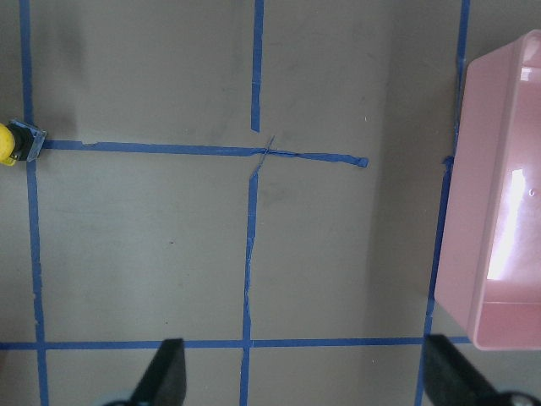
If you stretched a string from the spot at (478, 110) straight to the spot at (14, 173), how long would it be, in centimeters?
about 51.3 cm

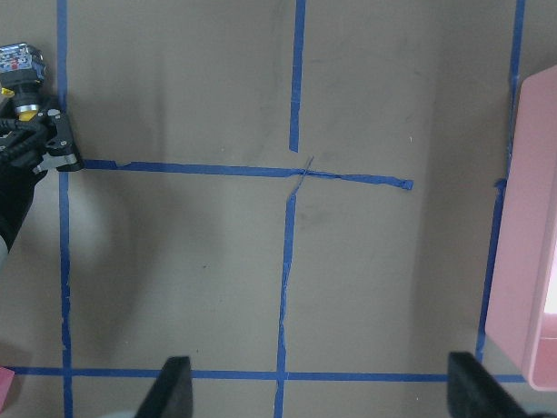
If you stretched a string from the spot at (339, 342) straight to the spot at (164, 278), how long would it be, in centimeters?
about 21.5 cm

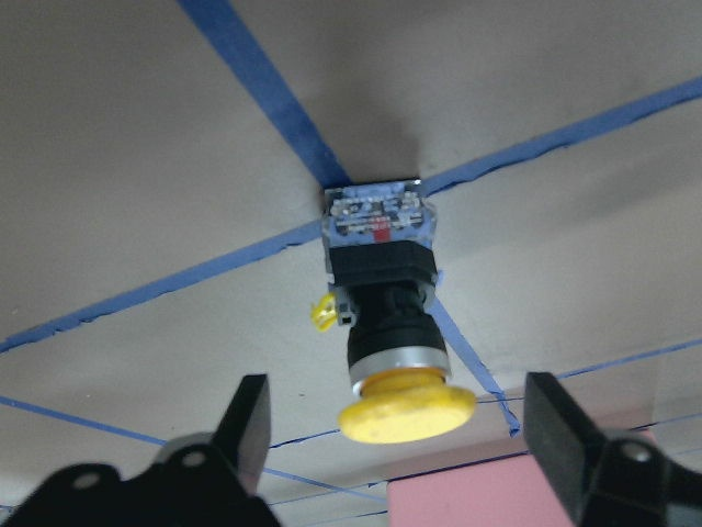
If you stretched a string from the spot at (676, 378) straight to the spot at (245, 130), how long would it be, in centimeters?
about 39.6 cm

